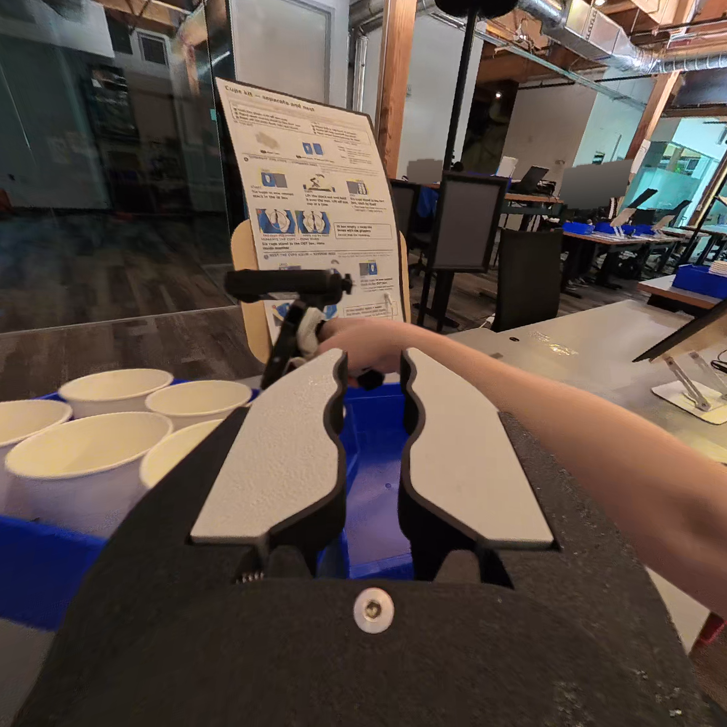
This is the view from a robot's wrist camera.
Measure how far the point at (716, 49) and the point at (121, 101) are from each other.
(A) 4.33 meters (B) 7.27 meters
(B)
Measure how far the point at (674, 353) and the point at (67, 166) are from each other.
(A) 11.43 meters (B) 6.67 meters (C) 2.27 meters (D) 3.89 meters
(B)
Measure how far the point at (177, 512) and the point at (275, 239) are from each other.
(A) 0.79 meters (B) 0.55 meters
(B)
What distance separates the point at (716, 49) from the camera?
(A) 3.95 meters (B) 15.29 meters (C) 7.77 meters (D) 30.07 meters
(A)
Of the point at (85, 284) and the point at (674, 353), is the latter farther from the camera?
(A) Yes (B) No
(B)
